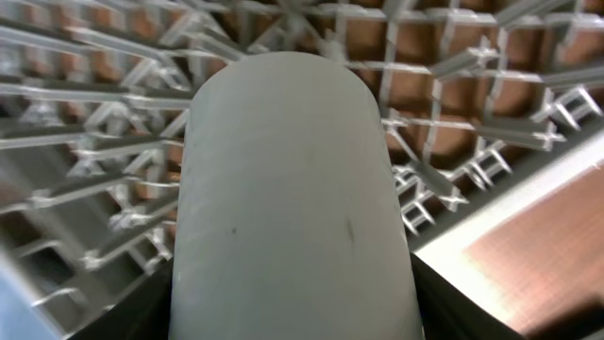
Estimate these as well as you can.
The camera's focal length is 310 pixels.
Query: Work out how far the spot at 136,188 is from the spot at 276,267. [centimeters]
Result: 27.3
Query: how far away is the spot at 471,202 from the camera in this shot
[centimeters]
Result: 22.8
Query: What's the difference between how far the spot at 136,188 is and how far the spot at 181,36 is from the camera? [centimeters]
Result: 4.4
